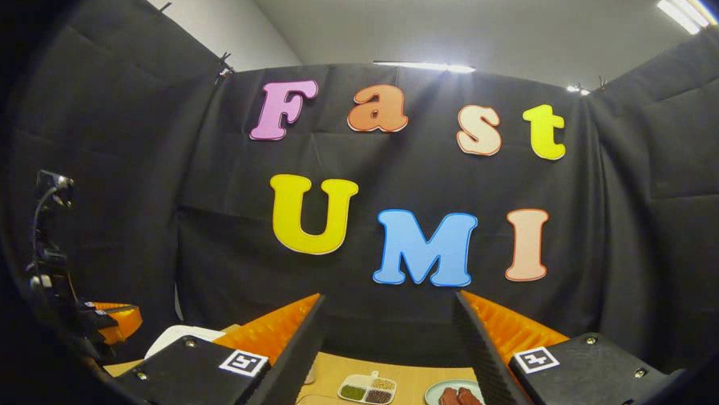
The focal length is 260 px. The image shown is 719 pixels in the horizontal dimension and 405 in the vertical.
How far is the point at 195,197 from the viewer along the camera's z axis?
36.02 inches

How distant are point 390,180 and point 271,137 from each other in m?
0.501

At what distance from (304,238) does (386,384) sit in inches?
24.23

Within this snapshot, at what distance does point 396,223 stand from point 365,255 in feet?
0.525

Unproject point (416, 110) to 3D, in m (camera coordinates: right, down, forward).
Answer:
(0.212, -0.400, 0.909)

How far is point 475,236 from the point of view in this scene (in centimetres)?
80.6

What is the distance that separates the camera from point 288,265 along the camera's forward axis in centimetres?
87.0

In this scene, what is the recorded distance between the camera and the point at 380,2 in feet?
5.087

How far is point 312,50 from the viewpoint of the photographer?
239.9 cm

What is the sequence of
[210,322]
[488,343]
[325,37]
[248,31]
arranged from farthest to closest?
[325,37], [248,31], [210,322], [488,343]

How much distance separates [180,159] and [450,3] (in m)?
2.275

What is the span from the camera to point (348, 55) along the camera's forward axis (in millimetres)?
2464

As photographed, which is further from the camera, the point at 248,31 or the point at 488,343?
the point at 248,31

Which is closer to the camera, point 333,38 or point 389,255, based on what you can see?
point 389,255

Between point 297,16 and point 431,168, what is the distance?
227.1 cm

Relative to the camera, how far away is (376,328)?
81.1cm

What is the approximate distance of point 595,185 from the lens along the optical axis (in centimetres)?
67.4

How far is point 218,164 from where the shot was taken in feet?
3.092

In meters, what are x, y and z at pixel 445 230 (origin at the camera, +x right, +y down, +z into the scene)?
(0.287, 0.110, 0.829)

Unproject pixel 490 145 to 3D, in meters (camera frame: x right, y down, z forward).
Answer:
(0.487, -0.241, 0.854)

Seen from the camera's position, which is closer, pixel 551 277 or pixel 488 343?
pixel 488 343

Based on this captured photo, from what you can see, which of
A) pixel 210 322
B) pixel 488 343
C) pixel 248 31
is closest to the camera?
pixel 488 343

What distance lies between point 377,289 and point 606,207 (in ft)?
3.034
